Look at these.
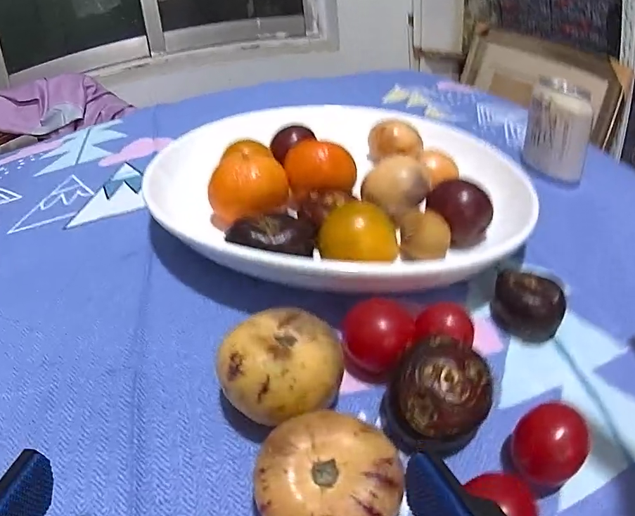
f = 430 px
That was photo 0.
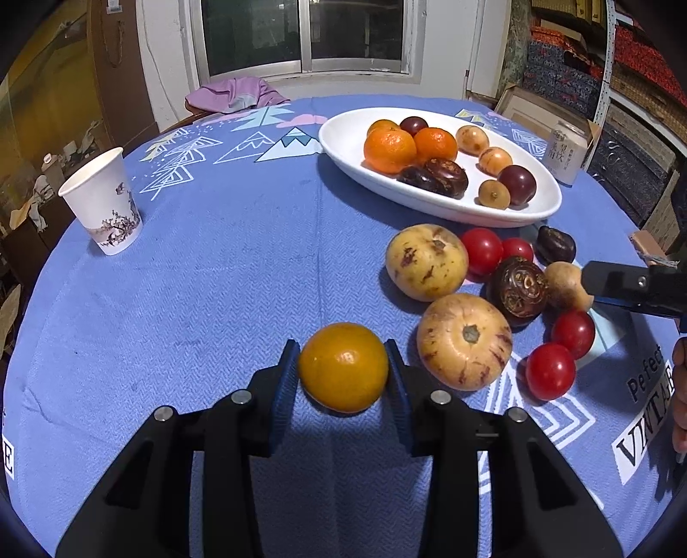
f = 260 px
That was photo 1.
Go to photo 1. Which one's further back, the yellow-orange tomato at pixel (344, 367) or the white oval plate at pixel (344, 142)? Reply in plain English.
Probably the white oval plate.
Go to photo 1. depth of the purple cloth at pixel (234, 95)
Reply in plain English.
The camera is 759 mm from the purple cloth at pixel (234, 95).
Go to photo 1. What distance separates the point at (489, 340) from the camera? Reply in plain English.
Roughly 95 mm from the viewpoint.
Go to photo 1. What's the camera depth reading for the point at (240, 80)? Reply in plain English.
Looks like 741 mm.
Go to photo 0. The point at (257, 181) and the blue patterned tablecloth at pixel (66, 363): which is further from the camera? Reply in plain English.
The point at (257, 181), it's more distant.
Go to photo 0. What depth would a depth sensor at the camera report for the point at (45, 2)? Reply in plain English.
Roughly 1026 mm from the viewpoint.
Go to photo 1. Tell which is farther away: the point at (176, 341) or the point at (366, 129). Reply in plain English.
That's the point at (366, 129).
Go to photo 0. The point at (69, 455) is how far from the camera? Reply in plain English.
It's about 134 mm away.
